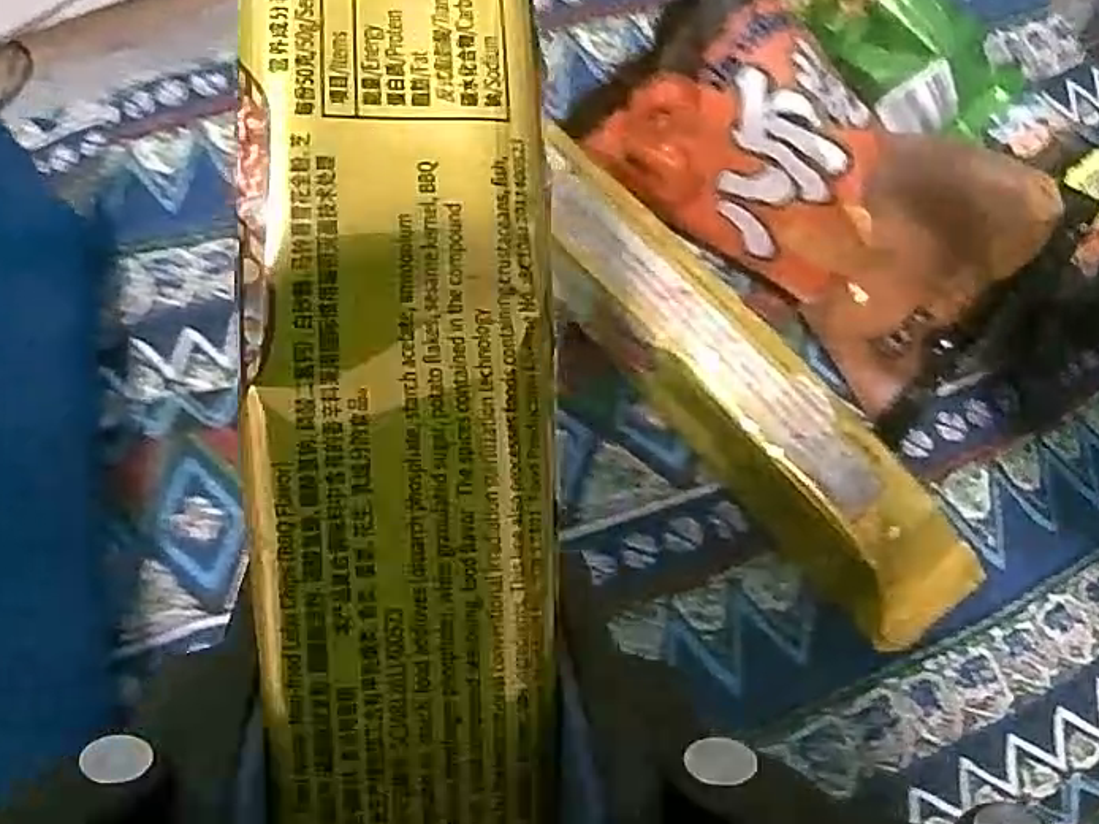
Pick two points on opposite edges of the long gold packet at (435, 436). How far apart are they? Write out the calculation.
True span ≈ 2.9 cm
Edge pixels: (245, 439), (553, 435)
Span in pixels = √((553 − 245)² + (439 − 435)²) = 308 px
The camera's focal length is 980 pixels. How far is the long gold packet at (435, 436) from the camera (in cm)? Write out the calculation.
Depth = focal length × true span / span in pixels = 980 × 2.9 / 308 = 9.2 cm
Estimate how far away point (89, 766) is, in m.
0.076
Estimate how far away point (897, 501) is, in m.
0.244
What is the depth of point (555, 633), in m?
0.095
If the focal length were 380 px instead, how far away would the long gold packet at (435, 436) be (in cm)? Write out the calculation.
Depth = focal length × true span / span in pixels = 380 × 2.9 / 308 = 3.6 cm
